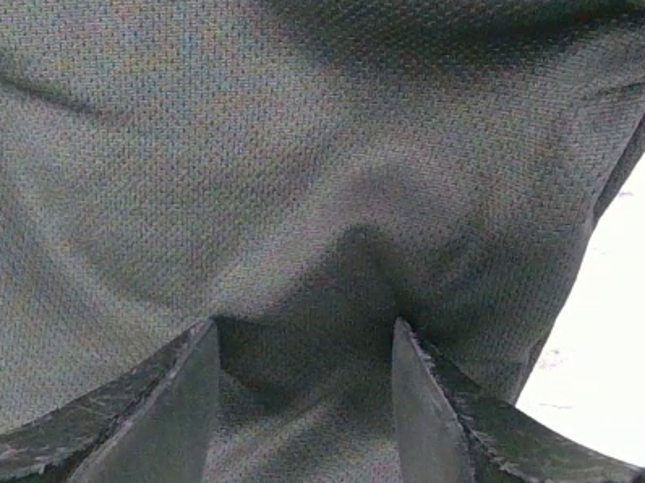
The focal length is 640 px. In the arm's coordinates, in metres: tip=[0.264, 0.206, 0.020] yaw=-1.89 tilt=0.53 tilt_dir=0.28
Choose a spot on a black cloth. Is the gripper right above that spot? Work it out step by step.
Black cloth: pixel (109, 109)
Spot straight below the gripper: (302, 338)
Offset right in the picture ≈ -0.037 m
Offset up in the picture ≈ 0.053 m
Picture right, in the arm's axes = (cos(yaw), sin(yaw)) = (cos(-1.89), sin(-1.89)) = (-0.314, -0.949)
Picture up, in the arm's axes = (-sin(yaw), cos(yaw)) = (0.949, -0.314)
Move = offset right × picture right + offset up × picture up = -0.037 × (-0.314, -0.949) + 0.053 × (0.949, -0.314) = (0.062, 0.018) m
New position = tip + move = (0.264, 0.206) + (0.062, 0.018) = (0.326, 0.224) m
Length of the move = √(0.062² + 0.018²) = 0.065 m
Lined up (within 0.02 m)? 0.065 ≥ 0.02, so no
